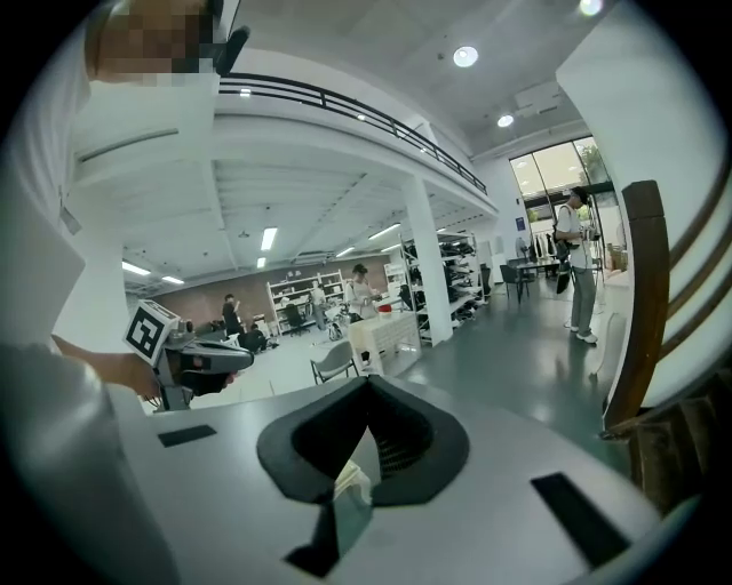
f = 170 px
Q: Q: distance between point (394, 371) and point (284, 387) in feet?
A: 5.8 feet.
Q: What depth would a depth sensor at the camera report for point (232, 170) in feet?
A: 4.7 feet.
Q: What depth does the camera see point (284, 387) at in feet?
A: 8.1 feet.
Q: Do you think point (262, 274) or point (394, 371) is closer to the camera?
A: Point (394, 371).
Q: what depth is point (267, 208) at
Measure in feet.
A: 8.3 feet.
